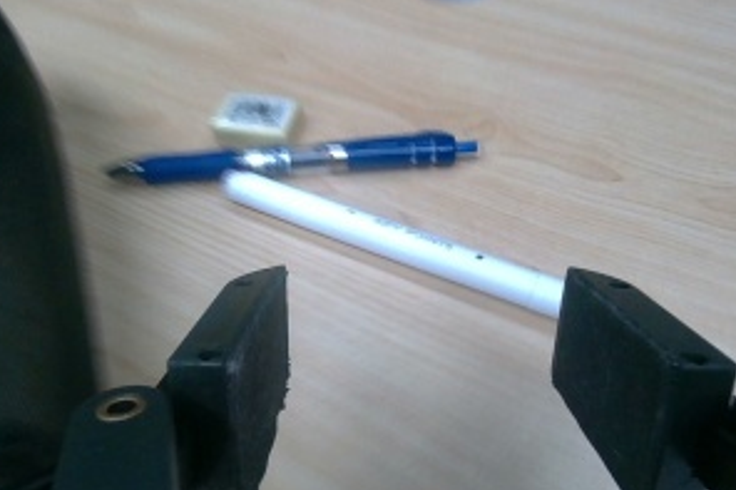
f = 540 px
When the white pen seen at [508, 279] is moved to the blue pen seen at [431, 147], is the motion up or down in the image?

up

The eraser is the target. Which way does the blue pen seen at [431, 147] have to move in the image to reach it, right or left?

left

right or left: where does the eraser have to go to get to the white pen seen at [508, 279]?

right

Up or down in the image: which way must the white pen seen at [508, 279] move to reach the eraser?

up

